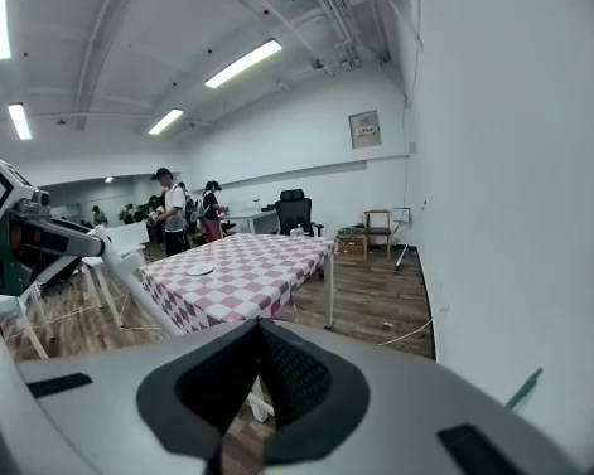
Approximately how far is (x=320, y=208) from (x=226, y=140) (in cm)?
270.3

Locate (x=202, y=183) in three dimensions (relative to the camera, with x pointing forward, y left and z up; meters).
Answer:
(4.633, 2.548, 1.482)

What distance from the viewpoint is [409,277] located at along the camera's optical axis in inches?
83.20

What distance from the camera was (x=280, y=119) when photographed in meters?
3.208

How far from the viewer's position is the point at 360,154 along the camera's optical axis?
2.868 metres

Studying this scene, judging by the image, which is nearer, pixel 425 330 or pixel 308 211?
pixel 425 330

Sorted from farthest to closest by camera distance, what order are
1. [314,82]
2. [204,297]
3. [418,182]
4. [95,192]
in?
1. [95,192]
2. [314,82]
3. [418,182]
4. [204,297]

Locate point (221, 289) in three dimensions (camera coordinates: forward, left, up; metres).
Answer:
(0.765, 0.319, -0.228)

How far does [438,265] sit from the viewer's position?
4.601 feet

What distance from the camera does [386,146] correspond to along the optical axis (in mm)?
2656

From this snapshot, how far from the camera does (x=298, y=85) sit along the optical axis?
2867mm

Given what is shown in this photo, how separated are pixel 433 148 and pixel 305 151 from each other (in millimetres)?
2212

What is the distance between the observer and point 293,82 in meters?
2.880

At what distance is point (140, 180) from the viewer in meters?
4.650

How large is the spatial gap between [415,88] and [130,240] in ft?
11.514

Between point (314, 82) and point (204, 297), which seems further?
point (314, 82)

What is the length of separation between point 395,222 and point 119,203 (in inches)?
280.97

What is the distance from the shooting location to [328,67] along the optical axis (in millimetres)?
2348

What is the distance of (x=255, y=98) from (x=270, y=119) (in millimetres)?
536

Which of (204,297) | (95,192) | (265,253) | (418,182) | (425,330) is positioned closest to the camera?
(204,297)

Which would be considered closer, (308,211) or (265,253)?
(265,253)

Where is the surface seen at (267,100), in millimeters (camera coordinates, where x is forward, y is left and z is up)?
(3178, 482, 2691)

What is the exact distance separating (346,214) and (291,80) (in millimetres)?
2513
